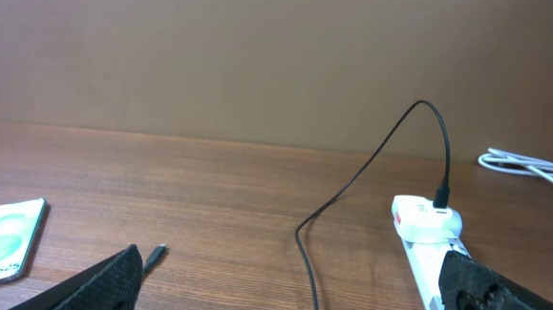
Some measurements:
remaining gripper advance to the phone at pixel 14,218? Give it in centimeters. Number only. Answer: 23.6
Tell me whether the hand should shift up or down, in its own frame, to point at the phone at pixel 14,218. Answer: down
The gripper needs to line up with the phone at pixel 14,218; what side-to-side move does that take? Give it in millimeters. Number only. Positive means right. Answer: -344
